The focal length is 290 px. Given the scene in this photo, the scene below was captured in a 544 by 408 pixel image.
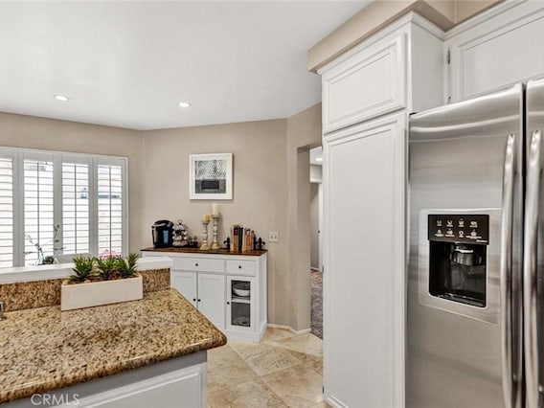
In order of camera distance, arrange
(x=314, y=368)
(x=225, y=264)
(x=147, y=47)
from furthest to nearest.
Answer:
1. (x=225, y=264)
2. (x=314, y=368)
3. (x=147, y=47)

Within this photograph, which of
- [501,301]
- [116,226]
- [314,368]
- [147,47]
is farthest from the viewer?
[116,226]

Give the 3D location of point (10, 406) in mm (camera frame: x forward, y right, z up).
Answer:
(812, -752, -581)

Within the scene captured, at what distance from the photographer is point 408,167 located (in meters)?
1.48

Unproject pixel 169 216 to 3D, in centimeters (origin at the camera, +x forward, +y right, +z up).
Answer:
(395, -141, -18)

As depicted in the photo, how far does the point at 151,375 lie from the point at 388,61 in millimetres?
1816

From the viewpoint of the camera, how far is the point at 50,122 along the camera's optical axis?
11.3 ft

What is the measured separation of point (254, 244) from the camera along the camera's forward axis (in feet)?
11.6

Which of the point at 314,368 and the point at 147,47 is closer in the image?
the point at 147,47

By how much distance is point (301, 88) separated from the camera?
2.71 m

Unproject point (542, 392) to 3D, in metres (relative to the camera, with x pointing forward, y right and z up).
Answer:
(1.01, 0.89, -0.62)

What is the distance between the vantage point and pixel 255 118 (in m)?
3.55

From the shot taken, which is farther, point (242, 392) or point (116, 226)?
point (116, 226)

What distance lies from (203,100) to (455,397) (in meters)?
2.93

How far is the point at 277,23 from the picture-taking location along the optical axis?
1769 mm

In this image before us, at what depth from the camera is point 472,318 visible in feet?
3.92

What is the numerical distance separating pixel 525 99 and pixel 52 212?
425 cm

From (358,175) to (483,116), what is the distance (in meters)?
0.69

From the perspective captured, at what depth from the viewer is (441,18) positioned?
1557 mm

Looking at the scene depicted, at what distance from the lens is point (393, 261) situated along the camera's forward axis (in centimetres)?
157

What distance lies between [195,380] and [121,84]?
8.30ft

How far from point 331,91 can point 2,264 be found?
3.85m
